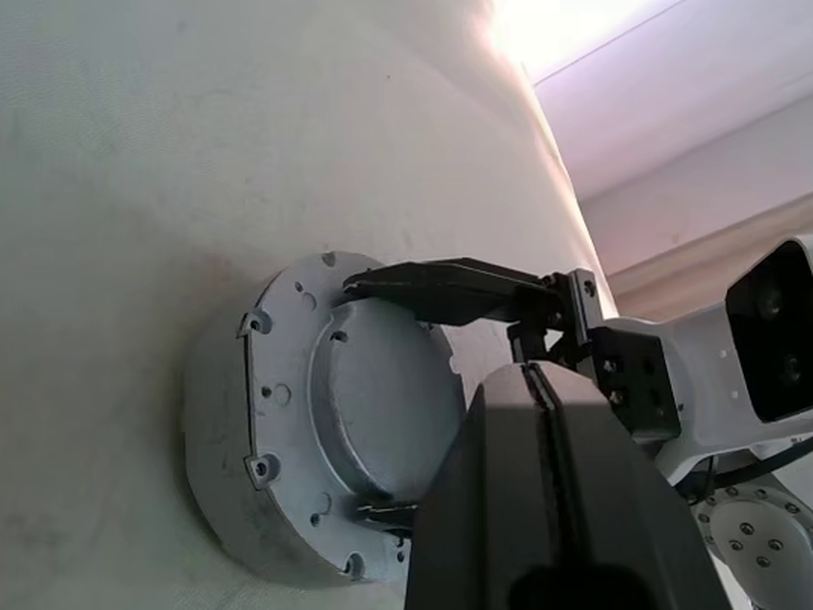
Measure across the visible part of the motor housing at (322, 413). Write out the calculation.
Physical size ≈ 9.1 cm
Opposite edges: (322, 255), (322, 586)
Apparent size = 586 - 255 = 331 px
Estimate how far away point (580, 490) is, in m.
0.063
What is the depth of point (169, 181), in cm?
17.8
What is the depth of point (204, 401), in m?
0.145
